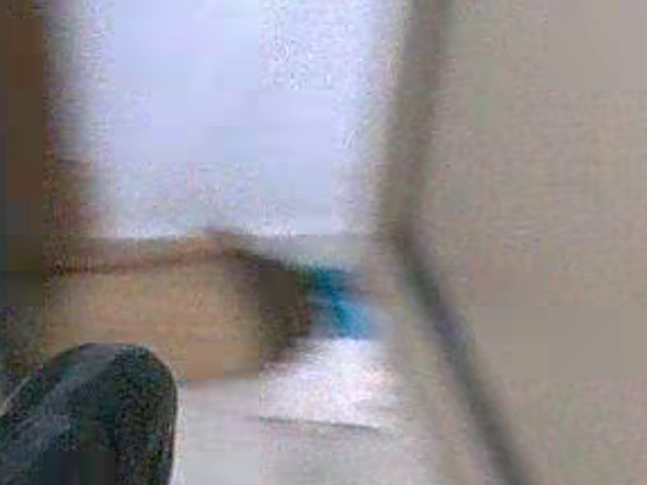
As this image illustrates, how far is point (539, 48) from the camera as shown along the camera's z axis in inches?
33.04

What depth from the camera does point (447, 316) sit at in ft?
3.561

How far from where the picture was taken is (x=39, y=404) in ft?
0.271

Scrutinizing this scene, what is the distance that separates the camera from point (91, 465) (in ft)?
0.252

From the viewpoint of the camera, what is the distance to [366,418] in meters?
1.096

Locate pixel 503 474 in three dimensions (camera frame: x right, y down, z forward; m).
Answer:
(0.186, 0.240, 0.926)

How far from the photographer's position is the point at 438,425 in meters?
1.069

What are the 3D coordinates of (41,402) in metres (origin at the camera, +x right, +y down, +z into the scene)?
(-0.025, 0.014, 0.083)

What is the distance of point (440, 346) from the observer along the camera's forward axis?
43.15 inches

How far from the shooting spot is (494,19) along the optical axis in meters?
0.924

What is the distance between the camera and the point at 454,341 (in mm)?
1063
